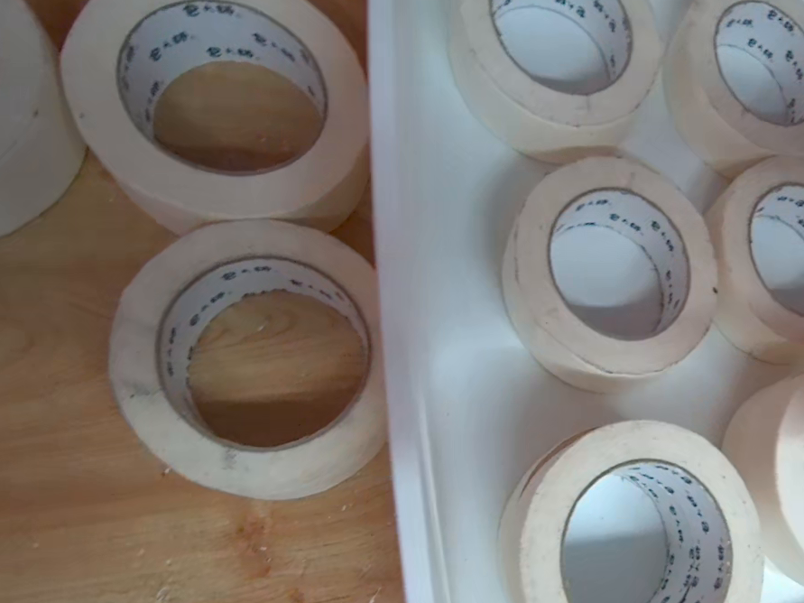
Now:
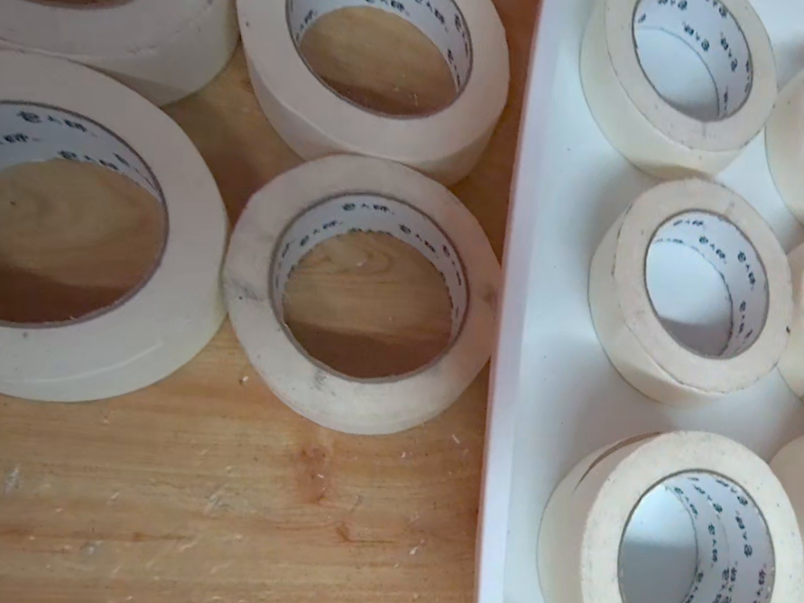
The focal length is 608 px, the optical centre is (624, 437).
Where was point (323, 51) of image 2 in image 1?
[180, 120]
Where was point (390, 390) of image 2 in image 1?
[306, 451]
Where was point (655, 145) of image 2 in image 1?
[543, 132]
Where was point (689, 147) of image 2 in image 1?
[576, 125]
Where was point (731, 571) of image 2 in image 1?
[695, 550]
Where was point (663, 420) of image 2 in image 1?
[606, 411]
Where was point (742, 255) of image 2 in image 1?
[654, 223]
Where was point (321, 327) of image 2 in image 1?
[233, 401]
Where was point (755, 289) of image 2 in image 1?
[675, 255]
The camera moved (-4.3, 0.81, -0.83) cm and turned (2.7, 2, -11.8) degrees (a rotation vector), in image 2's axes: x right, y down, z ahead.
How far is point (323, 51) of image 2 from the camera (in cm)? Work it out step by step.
In image 1: (180, 120)
Lens distortion: small, but non-square pixels can throw off triangulation
Depth by eye ≈ 30.2 cm
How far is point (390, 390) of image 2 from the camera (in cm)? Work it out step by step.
In image 1: (306, 451)
Lens distortion: small
Without the rotation = (306, 451) rotated by (-2.7, -2, 11.8) degrees = (280, 411)
Disparity in x = 280 − 390 = -110 px
Pixels from centre = 280 − 624 = -344 px
Depth = (focal length × move right − pixels from centre × move ahead) ÷ disparity = (608 × (-4.3) − (-344) × (-0.83)) ÷ (-110) = (-2614.4 − 285.52) ÷ (-110) = -2899.92 ÷ (-110) = 26.4 cm
